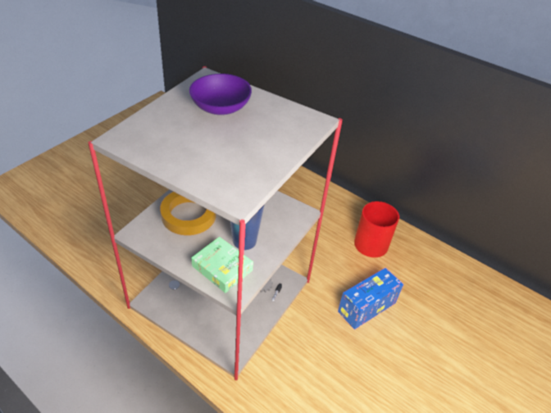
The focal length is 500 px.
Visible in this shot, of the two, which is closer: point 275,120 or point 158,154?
point 158,154

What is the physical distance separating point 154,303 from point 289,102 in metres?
0.554

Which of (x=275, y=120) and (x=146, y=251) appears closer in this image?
(x=275, y=120)

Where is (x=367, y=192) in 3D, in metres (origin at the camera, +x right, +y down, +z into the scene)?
(0.265, -0.041, 1.459)

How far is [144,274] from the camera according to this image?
1.199 metres

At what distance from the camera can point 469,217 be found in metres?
1.290

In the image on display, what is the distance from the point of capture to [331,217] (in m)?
1.386

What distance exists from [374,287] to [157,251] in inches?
19.42

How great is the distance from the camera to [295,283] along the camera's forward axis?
3.940 ft

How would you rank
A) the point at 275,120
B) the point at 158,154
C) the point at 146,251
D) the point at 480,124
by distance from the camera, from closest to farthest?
1. the point at 158,154
2. the point at 275,120
3. the point at 146,251
4. the point at 480,124

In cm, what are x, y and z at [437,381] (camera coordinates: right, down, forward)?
(33.8, 36.6, 106.5)

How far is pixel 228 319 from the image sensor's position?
1115mm

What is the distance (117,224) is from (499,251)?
0.984 meters

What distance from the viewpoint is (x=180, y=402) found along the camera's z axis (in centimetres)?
177.8

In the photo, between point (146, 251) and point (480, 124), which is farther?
point (480, 124)

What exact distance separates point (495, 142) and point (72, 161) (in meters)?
1.152

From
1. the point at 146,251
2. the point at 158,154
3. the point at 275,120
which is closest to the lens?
the point at 158,154

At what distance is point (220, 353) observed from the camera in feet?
3.455

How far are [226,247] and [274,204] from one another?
0.178 m

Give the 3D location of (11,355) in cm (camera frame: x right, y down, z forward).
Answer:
(-101.1, 56.9, 184.7)

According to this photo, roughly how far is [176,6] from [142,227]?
2.857 feet

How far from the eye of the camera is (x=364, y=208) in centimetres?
125.7

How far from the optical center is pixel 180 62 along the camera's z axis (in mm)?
1673
